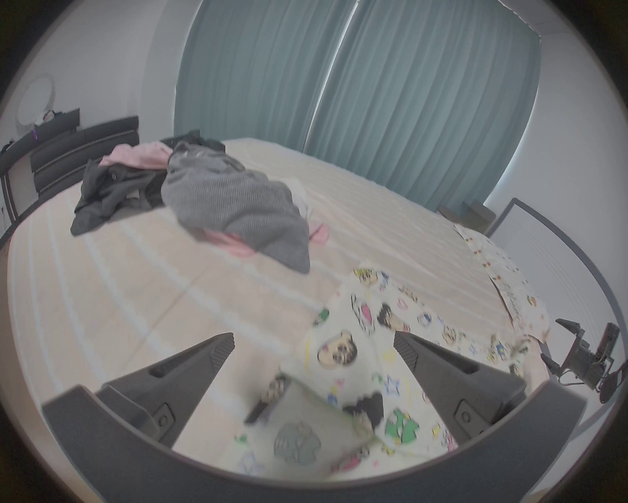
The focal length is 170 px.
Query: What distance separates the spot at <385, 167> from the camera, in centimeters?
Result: 119.2 cm
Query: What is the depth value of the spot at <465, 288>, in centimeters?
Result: 39.4 cm
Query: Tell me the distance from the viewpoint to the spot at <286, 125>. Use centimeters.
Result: 118.8 cm
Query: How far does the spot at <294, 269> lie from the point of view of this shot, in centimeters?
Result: 26.9 cm
